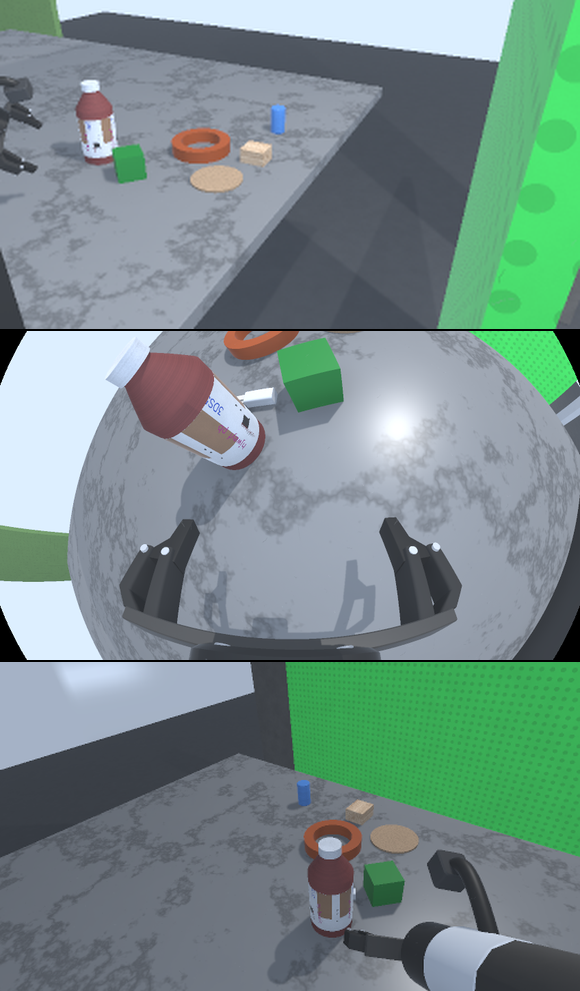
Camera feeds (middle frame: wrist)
**Okay, point (166, 450) versus the bottle near (188, 405): which one's closer to the camera?**
The bottle near (188, 405).

**Who's farther from the camera here, point (225, 549) or the block near (311, 374)?**
Point (225, 549).

**What is the distance between the plug near (259, 397) and the block near (311, 374), measured point to point? [cm] No need to be exact. Say it as you would aloud.**
Seven centimetres.

**Relative to the camera, is point (201, 459) nearer than the plug near (259, 397)? Write 1 for yes and 0 for no.**
0

**Is the gap between the camera and point (262, 577) smaller than 30 centimetres? Write 1 for yes and 0 for no.**
1

**How far does point (491, 468) sit from the bottle near (188, 405)? [cm] No need to be exact. Say it as you would aloud.**
Twenty-six centimetres.

**I'd like the distance from the camera to point (173, 424). [cm] No need to be exact. Say it as you would aloud.**
Ten centimetres.

**Could you estimate how far point (491, 468) is from the camera? [cm] No need to be exact. Say it as you would aloud.**
Twelve centimetres.

